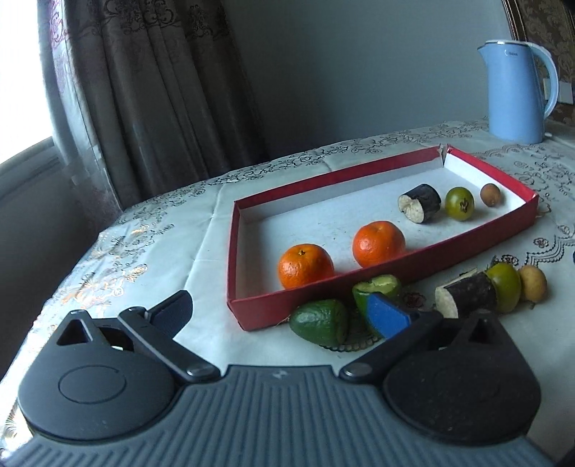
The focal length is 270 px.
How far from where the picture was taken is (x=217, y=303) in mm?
230

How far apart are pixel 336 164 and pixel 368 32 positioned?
2.826 feet

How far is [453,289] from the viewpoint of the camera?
0.444 ft

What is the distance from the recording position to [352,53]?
3.071 feet

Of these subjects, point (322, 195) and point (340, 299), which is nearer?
point (340, 299)

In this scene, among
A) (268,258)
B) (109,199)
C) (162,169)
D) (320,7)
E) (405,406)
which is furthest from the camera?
(320,7)

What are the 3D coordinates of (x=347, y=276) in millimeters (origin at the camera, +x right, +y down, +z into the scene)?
(45, 32, 173)

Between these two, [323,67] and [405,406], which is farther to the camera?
[323,67]

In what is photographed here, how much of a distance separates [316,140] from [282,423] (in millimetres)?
1258

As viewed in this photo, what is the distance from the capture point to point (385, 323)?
4.58 inches

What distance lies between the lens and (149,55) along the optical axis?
638mm

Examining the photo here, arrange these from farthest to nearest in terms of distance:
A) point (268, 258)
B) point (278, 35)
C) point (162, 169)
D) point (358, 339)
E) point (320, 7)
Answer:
point (278, 35) > point (320, 7) > point (162, 169) > point (268, 258) > point (358, 339)

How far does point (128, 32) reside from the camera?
556mm

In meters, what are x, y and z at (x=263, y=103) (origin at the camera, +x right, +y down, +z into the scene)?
(-0.083, -0.599, 1.189)

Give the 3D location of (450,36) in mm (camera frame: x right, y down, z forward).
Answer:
(709, -800, 725)

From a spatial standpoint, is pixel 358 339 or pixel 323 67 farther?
pixel 323 67

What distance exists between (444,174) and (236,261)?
0.302 metres

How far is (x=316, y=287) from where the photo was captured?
0.574ft

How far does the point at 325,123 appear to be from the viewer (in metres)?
1.147

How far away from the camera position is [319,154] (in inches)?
21.50

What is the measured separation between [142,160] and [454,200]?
0.701m

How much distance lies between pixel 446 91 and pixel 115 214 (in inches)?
50.94

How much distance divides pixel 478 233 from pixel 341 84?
41.94 inches
